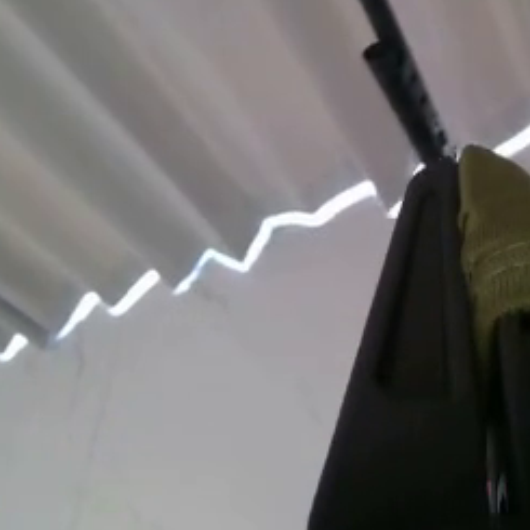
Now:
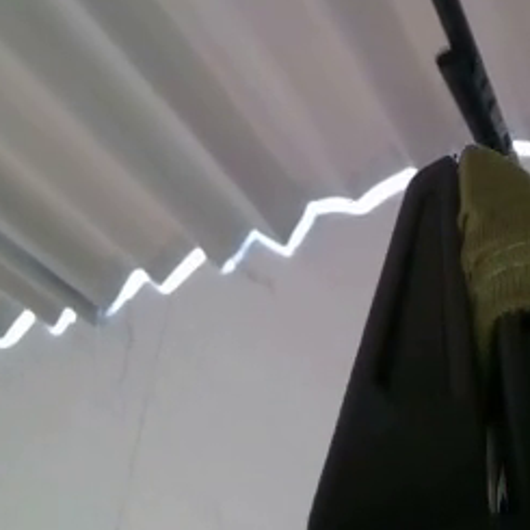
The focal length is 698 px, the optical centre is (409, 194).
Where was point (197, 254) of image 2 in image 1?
[151, 274]
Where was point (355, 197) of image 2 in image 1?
[311, 211]
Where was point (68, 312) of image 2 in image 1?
[18, 338]
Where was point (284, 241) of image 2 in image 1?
[240, 257]
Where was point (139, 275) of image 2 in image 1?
[91, 299]
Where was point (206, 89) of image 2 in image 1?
[155, 104]
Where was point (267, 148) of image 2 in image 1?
[219, 163]
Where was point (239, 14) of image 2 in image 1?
[185, 25]
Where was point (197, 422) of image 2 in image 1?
[150, 448]
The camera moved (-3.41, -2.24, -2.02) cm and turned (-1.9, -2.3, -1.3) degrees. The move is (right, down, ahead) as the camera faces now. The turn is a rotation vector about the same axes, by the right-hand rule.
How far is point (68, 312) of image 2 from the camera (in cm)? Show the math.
In image 1: (18, 338)
Lens distortion: too large to triangulate
Estimated depth ≈ 175.7 cm
